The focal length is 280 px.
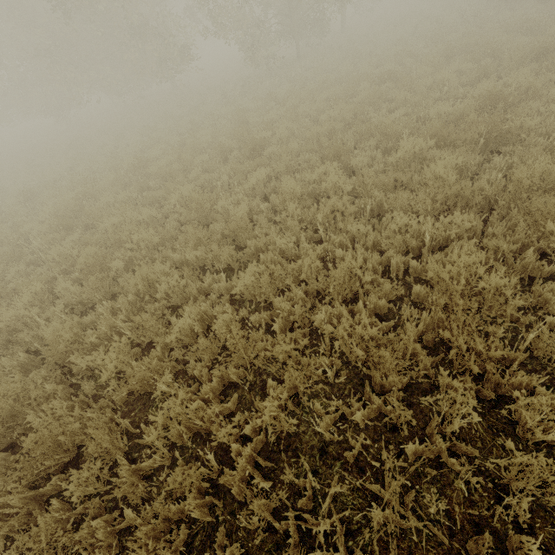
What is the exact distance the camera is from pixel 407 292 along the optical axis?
3.85 m

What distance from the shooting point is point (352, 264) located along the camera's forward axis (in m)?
3.72

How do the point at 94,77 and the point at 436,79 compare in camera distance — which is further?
the point at 94,77

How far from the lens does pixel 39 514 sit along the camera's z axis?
278cm

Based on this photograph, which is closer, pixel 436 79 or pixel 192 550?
pixel 192 550

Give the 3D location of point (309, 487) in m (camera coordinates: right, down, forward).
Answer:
(0.27, 1.82, 2.40)

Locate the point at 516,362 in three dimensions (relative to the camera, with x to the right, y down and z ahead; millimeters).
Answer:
(2226, 788, 2586)

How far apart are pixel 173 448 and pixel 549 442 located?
3.62m

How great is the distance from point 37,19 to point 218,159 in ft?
63.2

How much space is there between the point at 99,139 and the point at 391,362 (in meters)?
19.5

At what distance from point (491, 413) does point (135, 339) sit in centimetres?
444

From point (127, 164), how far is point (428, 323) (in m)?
11.0

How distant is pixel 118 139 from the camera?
1411cm

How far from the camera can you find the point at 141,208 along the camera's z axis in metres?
7.04

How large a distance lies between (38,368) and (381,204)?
21.4 ft

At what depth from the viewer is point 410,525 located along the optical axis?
83.4 inches

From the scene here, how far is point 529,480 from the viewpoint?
6.92 ft

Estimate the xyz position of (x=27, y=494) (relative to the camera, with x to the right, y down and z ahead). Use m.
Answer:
(-2.60, 2.26, 2.89)

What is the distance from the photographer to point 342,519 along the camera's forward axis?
2371mm

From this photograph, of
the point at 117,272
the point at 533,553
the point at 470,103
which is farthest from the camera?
the point at 470,103

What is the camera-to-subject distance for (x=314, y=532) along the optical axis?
213 cm

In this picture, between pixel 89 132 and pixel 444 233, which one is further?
pixel 89 132

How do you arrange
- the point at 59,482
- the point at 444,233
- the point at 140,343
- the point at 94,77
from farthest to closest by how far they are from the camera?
the point at 94,77 > the point at 140,343 > the point at 444,233 > the point at 59,482
